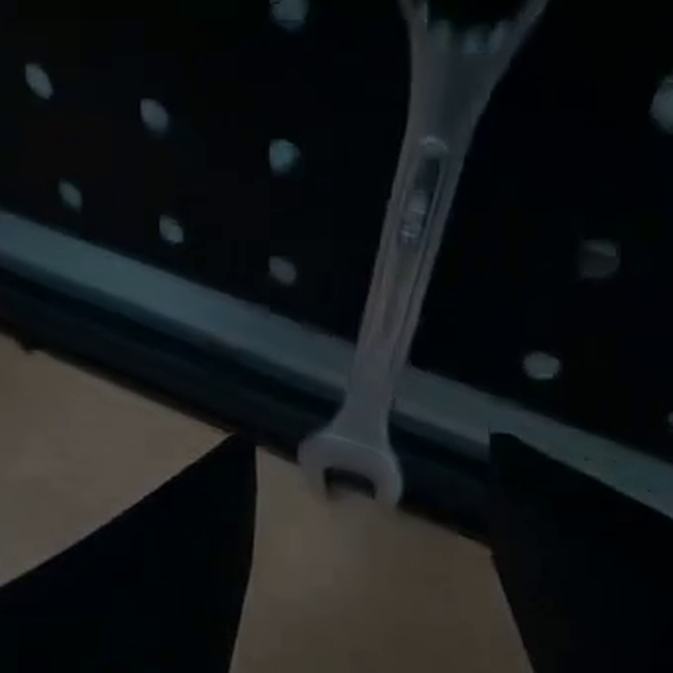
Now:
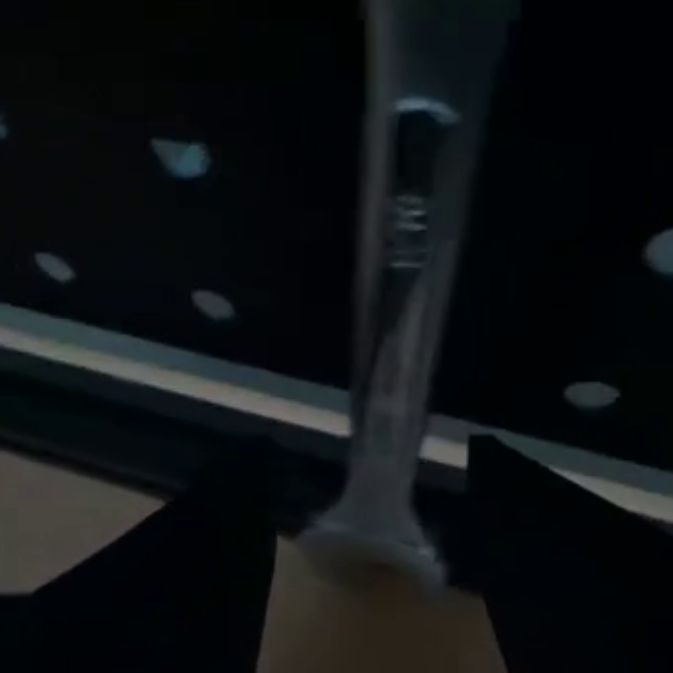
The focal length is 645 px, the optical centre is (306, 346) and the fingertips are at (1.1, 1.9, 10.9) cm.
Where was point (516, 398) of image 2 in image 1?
[478, 362]
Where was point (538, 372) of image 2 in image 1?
[496, 343]
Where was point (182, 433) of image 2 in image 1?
[230, 373]
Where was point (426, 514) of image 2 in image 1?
[394, 441]
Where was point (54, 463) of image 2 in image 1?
[124, 384]
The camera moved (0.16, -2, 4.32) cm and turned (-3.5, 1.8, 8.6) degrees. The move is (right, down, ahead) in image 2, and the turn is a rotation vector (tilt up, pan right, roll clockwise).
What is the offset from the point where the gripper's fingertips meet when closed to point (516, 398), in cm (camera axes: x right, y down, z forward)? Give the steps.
Match in image 1: (478, 362)
Lens distortion: small
With the camera's turn undone = (478, 362) rotated by (3.5, -1.8, -8.6) degrees = (454, 299)
Disparity in y = 299 - 398 = -99 px
Pixels from centre = 299 - 346 = -47 px
Depth = (focal length * move down - pixels from centre * move ahead) / disparity = (645 * (-2) - (-47) * 4.32) / (-99) = (-1290 - (-203.04)) / (-99) = -1086.96 / (-99) = 11.0 cm
Right of the camera = (x - centre x) * depth / focal length = (516 - 306) * 11.0 / 645 = 3.6 cm
Down from the camera = (y - centre y) * depth / focal length = (398 - 346) * 11.0 / 645 = 0.9 cm
Offset = (right, down, depth) - fingertips = (3.6, 0.9, 11.0) - (1.1, 1.9, 10.9) = (2.5, -1.0, 0.1) cm
Between the fingers? maybe
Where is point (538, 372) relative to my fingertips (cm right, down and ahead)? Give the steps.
Match in image 1: (496, 343)
Lens distortion: small
With the camera's turn undone = (496, 343) rotated by (3.5, -1.8, -8.6) degrees = (469, 277)
Disparity in y = 277 - 372 = -95 px
Pixels from centre = 277 - 346 = -69 px
Depth = (focal length * move down - pixels from centre * move ahead) / disparity = (645 * (-2) - (-69) * 4.32) / (-95) = (-1290 - (-298.08)) / (-95) = -991.92 / (-95) = 10.4 cm
Right of the camera = (x - centre x) * depth / focal length = (538 - 306) * 10.4 / 645 = 3.7 cm
Down from the camera = (y - centre y) * depth / focal length = (372 - 346) * 10.4 / 645 = 0.4 cm
Offset = (right, down, depth) - fingertips = (3.7, 0.4, 10.4) - (1.1, 1.9, 10.9) = (2.6, -1.5, -0.5) cm
Between the fingers? maybe
